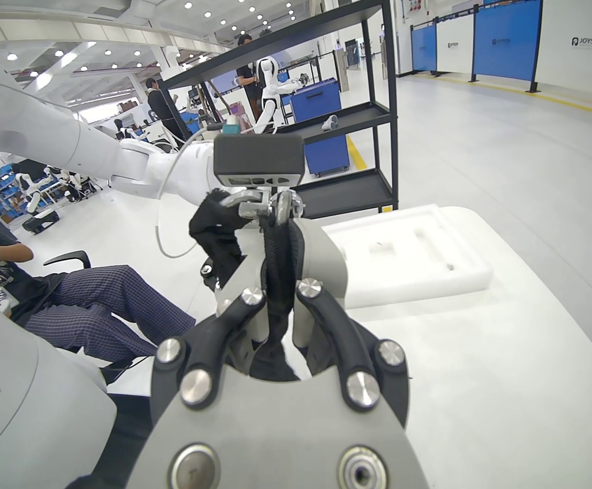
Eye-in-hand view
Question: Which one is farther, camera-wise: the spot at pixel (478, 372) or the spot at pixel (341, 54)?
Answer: The spot at pixel (341, 54).

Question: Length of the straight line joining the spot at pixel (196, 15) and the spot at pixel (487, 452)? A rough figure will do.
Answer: 7.34 metres.

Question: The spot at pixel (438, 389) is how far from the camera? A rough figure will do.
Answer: 0.26 metres.

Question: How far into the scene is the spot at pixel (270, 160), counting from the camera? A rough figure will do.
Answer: 0.16 metres.

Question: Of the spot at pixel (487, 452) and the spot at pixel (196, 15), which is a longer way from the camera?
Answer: The spot at pixel (196, 15).

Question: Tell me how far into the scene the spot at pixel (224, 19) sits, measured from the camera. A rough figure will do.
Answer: 4.87 metres.

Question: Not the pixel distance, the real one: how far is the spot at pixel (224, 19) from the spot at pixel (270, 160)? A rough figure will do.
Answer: 6.94 metres.

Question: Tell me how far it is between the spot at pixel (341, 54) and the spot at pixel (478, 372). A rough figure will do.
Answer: 5.07 metres.

